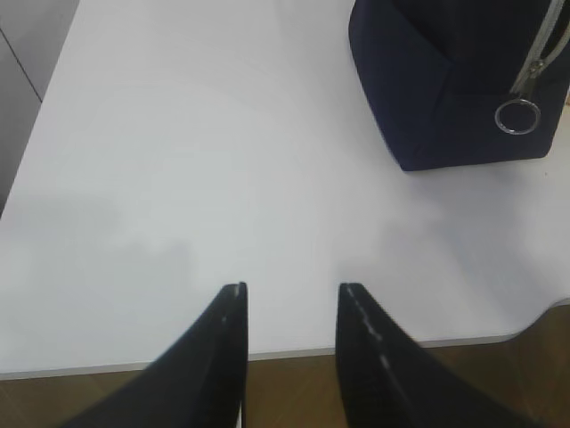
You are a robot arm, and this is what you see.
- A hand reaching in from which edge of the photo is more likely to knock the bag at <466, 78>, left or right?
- Right.
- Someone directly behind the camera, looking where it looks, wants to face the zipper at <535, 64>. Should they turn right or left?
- Right.
